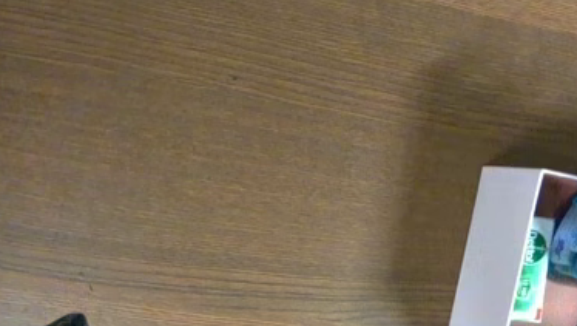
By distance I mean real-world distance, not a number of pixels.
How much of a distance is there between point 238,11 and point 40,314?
27.8cm

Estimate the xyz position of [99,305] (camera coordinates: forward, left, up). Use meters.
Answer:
(0.403, 0.144, -0.110)

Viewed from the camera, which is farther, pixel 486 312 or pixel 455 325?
pixel 455 325

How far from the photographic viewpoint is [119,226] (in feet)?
1.323

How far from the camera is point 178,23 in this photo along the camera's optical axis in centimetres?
40.4

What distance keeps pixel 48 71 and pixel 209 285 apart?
20.4cm

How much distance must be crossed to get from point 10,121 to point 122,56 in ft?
0.315

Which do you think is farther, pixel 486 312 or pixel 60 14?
pixel 60 14

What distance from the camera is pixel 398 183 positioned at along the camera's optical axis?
1.348 feet

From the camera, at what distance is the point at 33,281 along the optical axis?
0.401 m

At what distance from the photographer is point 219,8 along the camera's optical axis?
405mm

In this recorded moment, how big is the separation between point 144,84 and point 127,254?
0.132 meters

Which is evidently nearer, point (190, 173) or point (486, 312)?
point (486, 312)

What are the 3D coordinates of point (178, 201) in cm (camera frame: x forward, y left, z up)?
(40.5, 8.5, -3.0)

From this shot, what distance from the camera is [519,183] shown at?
0.345 m

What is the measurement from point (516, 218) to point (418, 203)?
0.294ft

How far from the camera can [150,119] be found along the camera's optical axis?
1.323 ft

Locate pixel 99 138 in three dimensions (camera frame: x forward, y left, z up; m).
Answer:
(0.402, 0.144, 0.019)

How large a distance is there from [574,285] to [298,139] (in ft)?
0.899

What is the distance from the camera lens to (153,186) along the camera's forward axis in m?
0.404

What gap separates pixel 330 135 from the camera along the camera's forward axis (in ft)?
1.340
